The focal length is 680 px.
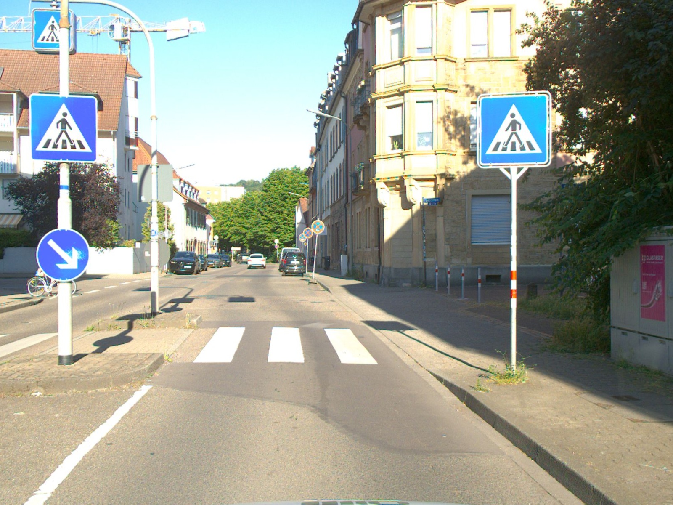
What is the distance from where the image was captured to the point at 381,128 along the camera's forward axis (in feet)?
87.1

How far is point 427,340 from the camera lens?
1171cm

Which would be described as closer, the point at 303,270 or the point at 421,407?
the point at 421,407

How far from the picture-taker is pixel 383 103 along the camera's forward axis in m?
26.5

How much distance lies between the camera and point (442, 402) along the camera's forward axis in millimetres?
7202

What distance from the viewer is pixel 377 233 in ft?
100

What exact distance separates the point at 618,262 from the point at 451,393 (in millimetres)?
3059

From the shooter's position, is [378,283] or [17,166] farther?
[17,166]

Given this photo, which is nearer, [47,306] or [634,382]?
[634,382]

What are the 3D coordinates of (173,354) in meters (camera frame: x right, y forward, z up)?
(-2.35, 9.74, -1.40)

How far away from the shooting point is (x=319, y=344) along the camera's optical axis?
36.2ft

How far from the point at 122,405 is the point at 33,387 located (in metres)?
1.22

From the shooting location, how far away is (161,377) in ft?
26.8

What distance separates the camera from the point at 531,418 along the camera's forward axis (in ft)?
19.7

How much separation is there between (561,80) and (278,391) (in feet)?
17.2

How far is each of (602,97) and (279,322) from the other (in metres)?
7.96

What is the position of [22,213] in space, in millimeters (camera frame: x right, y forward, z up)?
(-21636, 46172, 2550)

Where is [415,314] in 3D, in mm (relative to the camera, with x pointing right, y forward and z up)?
(1847, 15981, -1386)

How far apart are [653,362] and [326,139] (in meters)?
49.1

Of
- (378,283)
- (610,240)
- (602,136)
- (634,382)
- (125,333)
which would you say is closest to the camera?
(634,382)

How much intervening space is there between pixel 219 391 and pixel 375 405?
1.81 m

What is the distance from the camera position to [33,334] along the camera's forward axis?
42.7ft

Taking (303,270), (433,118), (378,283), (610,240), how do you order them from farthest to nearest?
(303,270) > (378,283) > (433,118) > (610,240)
